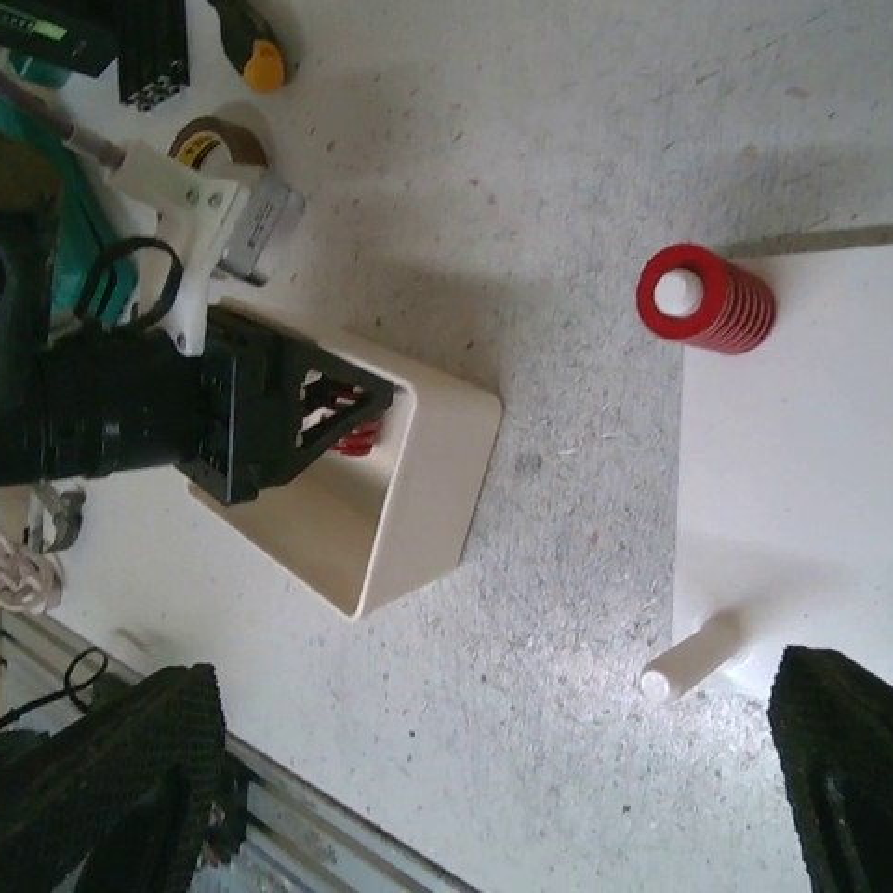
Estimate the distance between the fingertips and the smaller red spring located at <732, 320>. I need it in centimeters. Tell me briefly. Looks like 16.8 centimetres.
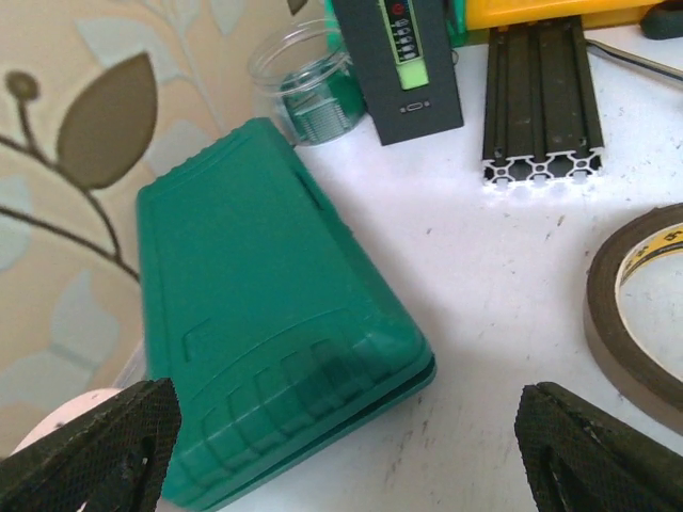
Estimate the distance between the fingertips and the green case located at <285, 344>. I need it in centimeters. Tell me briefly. Looks like 8.0 centimetres.
